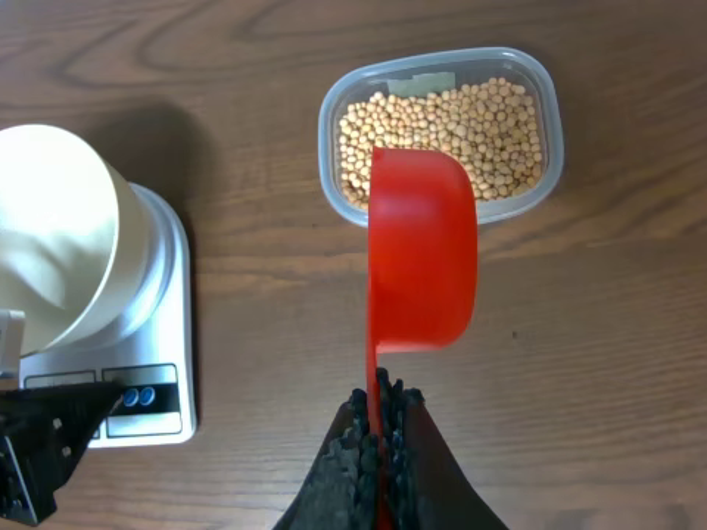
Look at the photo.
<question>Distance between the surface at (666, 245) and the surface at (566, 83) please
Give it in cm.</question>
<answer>14.8</answer>
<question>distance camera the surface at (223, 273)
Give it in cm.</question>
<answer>40.7</answer>
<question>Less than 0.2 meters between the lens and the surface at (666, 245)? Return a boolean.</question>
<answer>False</answer>
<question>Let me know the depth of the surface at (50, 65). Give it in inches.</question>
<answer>19.1</answer>
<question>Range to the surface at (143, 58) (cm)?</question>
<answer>46.2</answer>
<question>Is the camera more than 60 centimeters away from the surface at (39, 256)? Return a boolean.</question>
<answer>False</answer>
